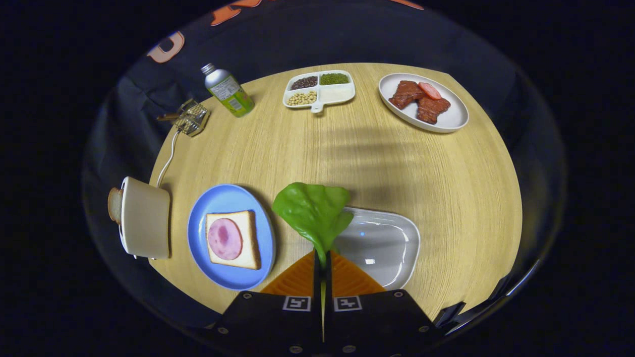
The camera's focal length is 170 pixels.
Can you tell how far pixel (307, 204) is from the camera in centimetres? about 15.2 cm
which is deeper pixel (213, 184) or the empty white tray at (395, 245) pixel (213, 184)
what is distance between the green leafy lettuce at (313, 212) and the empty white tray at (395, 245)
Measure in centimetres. about 12.8 cm
